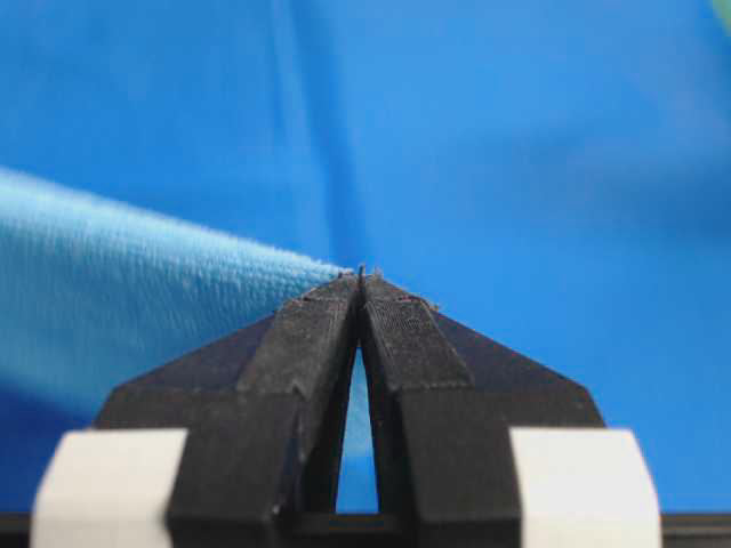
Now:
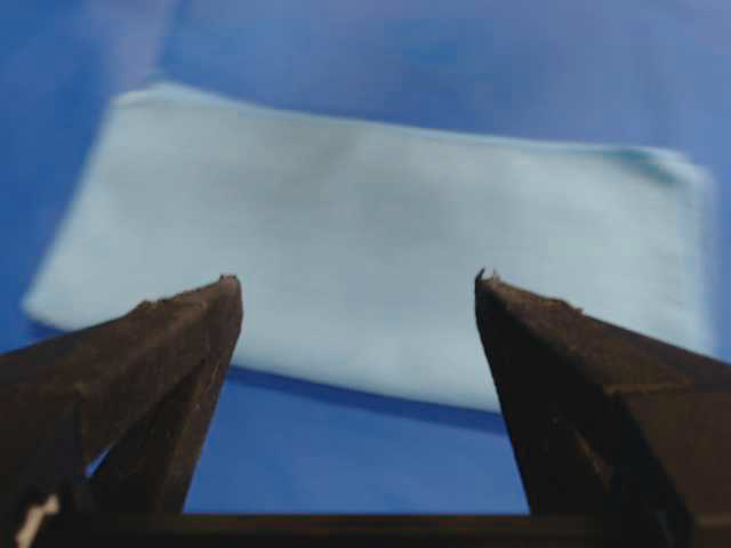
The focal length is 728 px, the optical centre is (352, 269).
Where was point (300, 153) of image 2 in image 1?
out of view
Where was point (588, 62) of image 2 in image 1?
[207, 37]
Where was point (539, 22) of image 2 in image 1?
[155, 0]
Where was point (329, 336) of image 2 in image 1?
out of view
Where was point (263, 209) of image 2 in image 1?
out of view
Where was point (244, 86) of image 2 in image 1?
out of view
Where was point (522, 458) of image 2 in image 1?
on the gripper
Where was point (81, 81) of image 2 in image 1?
out of view
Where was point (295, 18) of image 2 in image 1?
out of view
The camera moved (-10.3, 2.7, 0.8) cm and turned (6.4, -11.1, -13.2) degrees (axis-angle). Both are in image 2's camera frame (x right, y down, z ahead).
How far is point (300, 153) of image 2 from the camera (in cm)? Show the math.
Match in image 1: out of view, so can't triangulate
Estimated depth ≈ 36.1 cm
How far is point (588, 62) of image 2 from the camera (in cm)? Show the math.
Match in image 1: (207, 37)
Lens distortion: small
Without the rotation = (207, 37) rotated by (-6.4, 11.1, 13.2) degrees = (396, 116)
Shift in x = 396 − 588 = -192 px
Pixels from centre = 396 − 352 = 44 px
Depth = (focal length × move right − pixels from centre × move ahead) ÷ shift = (728 × (-10.3) − 44 × 0.8) ÷ (-192) = (-7498.4 − 35.2) ÷ (-192) = -7533.6 ÷ (-192) = 39.2 cm
